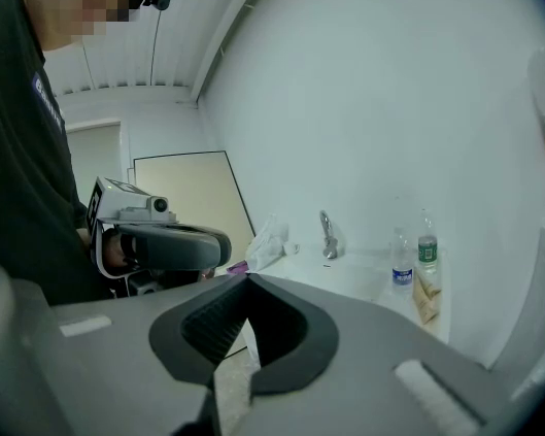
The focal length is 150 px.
If you measured straight from point (273, 144) to point (386, 188) with a ruler, what would you get? Report lengths in cm. Digits only.
Answer:
73.9
Are the camera and point (179, 198) separated by more than 70 cm? Return a boolean.
Answer:
True
How far is point (273, 144) from me, looking through this camera? Report lengths in cm. Digits only.
Answer:
99.7
Which is nearer to the camera, would you say: point (237, 172) or point (342, 107)?
Answer:
point (342, 107)
For this photo, is point (144, 299) or point (386, 188) closer to the camera?
Answer:
point (144, 299)
Between point (342, 107) and point (237, 172), how far is it? Report lengths in cm. Digits only.
Answer:
108.7
